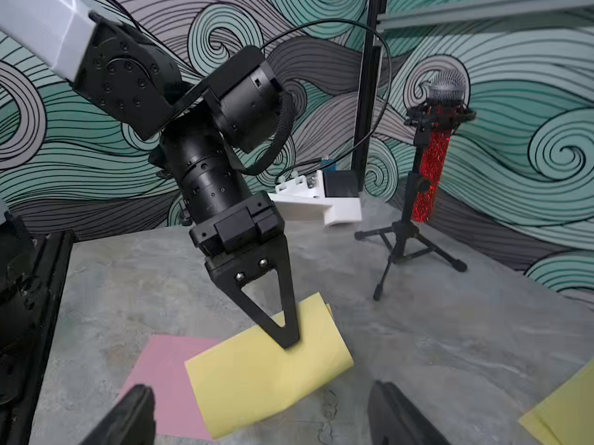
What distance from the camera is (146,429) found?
3.32 inches

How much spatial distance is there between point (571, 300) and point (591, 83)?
0.296 meters

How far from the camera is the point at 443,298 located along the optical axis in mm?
513

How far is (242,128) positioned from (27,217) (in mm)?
601

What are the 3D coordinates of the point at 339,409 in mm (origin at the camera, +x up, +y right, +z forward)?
(-179, 41, 334)

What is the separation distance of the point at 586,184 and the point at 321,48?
1.819 ft

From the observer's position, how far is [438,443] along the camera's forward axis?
7.6 centimetres

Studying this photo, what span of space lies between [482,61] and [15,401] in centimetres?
84.1

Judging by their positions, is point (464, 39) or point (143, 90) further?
point (464, 39)

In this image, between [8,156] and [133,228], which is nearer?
[8,156]

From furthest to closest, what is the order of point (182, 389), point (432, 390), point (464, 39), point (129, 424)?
1. point (464, 39)
2. point (432, 390)
3. point (182, 389)
4. point (129, 424)

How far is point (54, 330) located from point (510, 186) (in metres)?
0.774

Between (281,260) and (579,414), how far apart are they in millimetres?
337

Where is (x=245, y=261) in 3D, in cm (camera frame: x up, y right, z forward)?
(-2.8, -4.1, 24.6)

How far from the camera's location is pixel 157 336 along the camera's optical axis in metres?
0.404

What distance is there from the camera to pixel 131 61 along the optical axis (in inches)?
9.06

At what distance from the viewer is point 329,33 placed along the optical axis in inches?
30.31

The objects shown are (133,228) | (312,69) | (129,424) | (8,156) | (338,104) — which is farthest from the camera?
(338,104)

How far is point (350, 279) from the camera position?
21.29 inches

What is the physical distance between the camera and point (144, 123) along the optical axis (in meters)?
0.248

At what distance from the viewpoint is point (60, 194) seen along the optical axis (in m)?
0.597

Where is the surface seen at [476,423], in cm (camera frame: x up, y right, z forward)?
(-18.5, 17.2, 33.8)

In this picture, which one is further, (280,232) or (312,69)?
(312,69)
